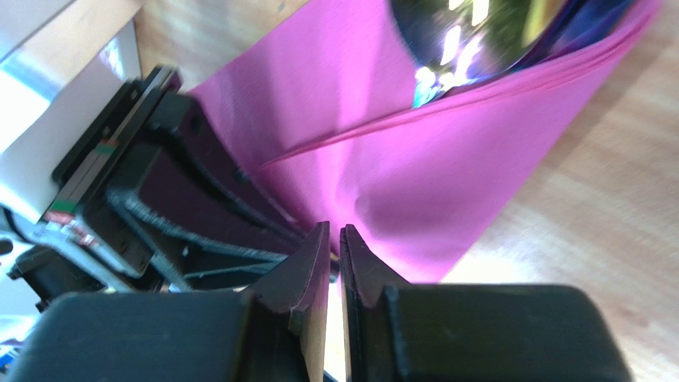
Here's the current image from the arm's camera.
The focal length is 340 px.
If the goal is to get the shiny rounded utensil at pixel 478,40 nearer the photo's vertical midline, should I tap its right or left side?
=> right
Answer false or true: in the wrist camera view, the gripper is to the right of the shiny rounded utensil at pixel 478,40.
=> false
